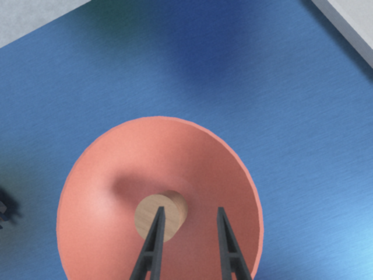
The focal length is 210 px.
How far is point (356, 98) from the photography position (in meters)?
0.241

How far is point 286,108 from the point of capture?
25.2 cm

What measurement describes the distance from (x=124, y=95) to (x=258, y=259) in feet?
0.802

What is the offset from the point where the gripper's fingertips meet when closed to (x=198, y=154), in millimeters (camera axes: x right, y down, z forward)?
(12, -24, 119)

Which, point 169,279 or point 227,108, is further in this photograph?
point 227,108

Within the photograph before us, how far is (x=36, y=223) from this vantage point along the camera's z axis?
11.01 inches

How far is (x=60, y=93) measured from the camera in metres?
0.305

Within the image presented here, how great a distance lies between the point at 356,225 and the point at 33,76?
1.511 feet

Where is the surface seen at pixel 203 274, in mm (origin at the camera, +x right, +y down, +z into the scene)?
(18, 138, 215)

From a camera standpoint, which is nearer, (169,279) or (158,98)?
(169,279)

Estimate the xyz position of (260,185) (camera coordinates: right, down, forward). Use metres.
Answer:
(0.086, 0.052, 0.243)

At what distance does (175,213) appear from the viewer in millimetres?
198

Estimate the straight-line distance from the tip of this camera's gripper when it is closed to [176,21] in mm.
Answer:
272

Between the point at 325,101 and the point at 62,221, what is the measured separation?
1.026 ft

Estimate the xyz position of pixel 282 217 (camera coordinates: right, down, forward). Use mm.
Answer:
(107, 87, 234)

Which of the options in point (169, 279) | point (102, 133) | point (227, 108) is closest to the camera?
point (169, 279)

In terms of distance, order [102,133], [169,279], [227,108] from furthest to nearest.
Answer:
[102,133]
[227,108]
[169,279]

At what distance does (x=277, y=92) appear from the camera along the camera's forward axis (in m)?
0.256

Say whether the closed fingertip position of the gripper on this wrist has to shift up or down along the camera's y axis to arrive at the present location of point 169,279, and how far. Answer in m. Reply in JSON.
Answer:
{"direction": "down", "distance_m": 0.108}

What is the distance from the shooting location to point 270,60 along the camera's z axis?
10.38 inches

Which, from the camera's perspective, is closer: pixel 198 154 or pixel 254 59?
pixel 198 154

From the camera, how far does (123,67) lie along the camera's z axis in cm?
29.5

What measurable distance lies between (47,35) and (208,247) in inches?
14.95

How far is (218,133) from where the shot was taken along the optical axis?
0.852 ft

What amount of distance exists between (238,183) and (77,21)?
0.329m

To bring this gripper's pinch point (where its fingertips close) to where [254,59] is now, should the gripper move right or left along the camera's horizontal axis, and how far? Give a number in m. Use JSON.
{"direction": "right", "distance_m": 0.084}

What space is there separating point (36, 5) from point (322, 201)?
83.32 inches
